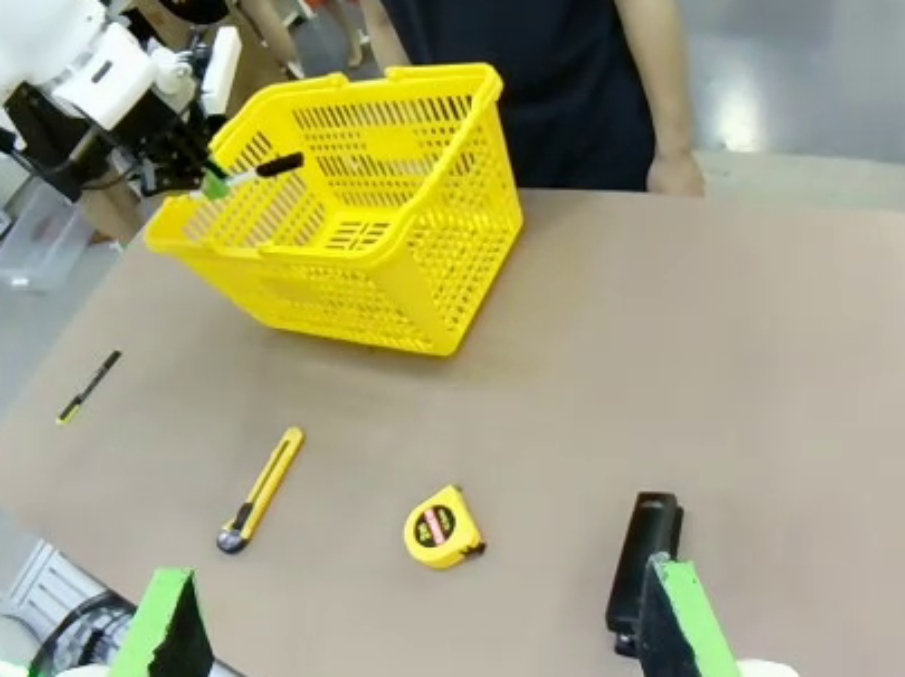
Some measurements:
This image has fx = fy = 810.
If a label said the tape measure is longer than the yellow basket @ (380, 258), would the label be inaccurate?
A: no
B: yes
B

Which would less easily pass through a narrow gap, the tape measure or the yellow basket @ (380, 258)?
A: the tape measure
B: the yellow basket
B

